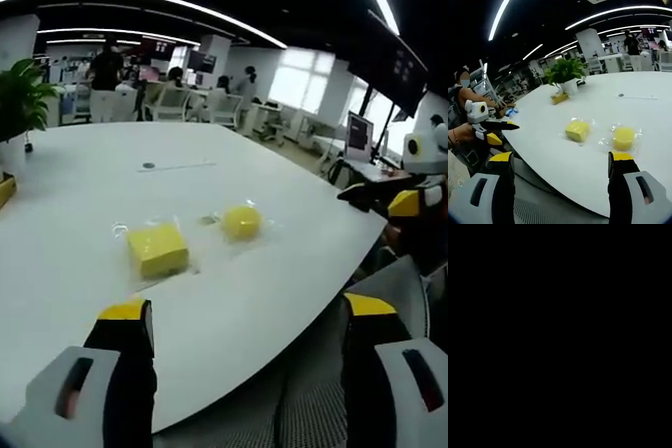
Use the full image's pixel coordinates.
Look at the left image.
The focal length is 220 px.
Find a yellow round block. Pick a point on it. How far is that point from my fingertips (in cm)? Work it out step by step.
Where the fingertips would meet: at (241, 284), depth ~ 12.4 cm
Yellow round block: at (242, 223), depth ~ 43.6 cm
Forward = object depth - fingertip depth = 43.6 - 12.4 = 31.2 cm
Right of the fingertips ~ -0.5 cm
Down from the fingertips ~ -0.5 cm
Total distance = sqrt(forward**2 + right**2 + down**2) = sqrt(31.2**2 + (-0.5)**2 + (-0.5)**2) = 31.2 cm
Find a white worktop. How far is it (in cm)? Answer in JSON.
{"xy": [66, 210], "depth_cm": 34.8}
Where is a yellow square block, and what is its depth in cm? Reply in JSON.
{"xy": [157, 250], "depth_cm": 30.6}
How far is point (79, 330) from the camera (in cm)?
18.0
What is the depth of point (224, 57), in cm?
604.9
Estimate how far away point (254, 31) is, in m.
4.127
